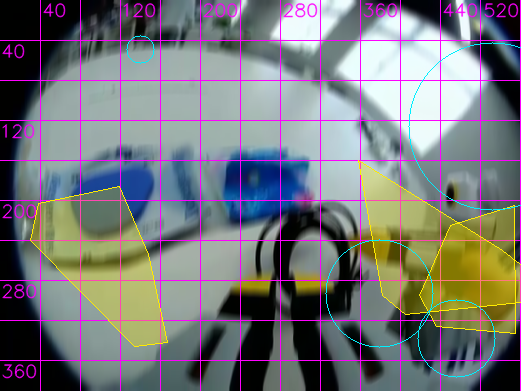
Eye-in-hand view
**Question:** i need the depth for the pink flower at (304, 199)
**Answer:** About 23.1 centimetres.

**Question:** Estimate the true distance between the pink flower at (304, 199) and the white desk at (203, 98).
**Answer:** Somewhere around 28.3 centimetres.

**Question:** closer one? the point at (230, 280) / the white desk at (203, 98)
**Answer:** The point at (230, 280), it seems.

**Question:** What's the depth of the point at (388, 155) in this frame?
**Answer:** Around 81.7 centimetres.

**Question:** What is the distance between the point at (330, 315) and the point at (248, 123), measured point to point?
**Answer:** Approximately 31.5 centimetres.

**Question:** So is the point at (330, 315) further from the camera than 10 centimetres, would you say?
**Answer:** no

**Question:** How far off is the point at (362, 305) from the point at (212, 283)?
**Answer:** About 20.7 centimetres, straight-line.

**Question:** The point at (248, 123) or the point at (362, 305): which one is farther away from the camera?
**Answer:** The point at (248, 123), it's more distant.

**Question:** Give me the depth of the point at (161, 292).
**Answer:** Close to 10.6 centimetres.

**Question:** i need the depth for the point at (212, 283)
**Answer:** 13.4 centimetres or so.

